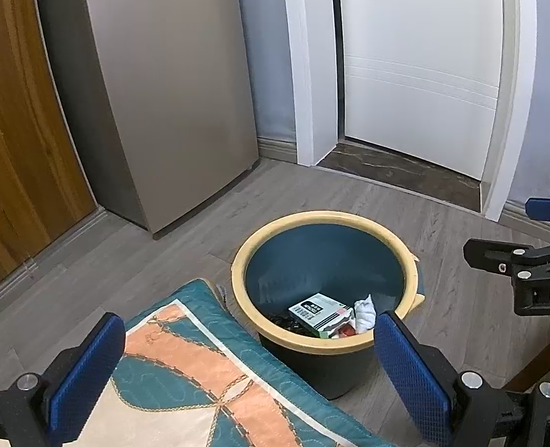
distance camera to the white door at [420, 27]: 37 in
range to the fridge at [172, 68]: 30 in
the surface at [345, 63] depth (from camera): 49 in
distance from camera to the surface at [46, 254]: 32 in
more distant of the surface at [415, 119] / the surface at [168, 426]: the surface at [415, 119]
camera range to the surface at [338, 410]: 11 in
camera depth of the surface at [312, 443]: 10 in
